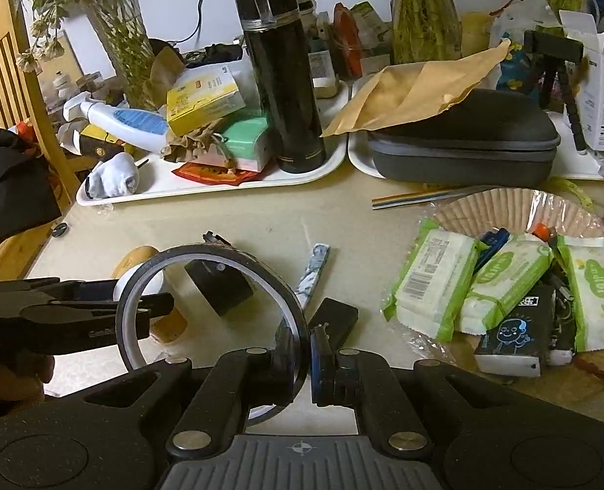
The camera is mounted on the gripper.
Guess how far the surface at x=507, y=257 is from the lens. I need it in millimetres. 268 millimetres.
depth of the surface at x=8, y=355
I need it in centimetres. Depth: 16.2 centimetres.
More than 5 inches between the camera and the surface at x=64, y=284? Yep
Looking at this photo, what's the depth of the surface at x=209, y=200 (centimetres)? 45.8 centimetres.
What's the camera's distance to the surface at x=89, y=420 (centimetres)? Maybe 5.3 centimetres.
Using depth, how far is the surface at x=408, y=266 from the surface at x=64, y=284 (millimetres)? Somewhere around 285 millimetres.
